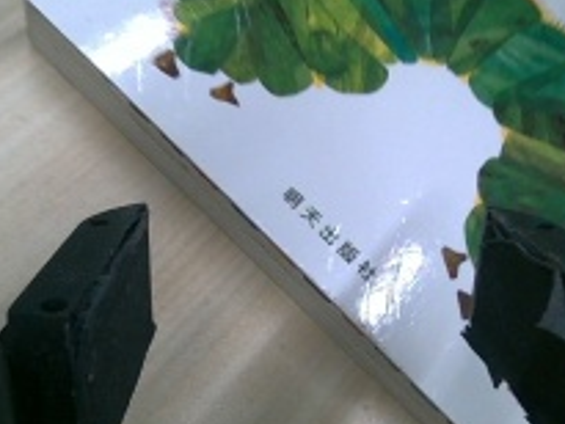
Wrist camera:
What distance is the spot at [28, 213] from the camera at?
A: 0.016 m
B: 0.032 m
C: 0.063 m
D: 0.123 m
D
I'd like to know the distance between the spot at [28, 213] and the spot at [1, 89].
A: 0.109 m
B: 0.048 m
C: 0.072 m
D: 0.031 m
D
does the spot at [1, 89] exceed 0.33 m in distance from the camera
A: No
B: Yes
A
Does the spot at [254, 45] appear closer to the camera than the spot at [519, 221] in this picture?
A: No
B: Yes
A
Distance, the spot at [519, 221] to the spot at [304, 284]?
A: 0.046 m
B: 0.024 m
A
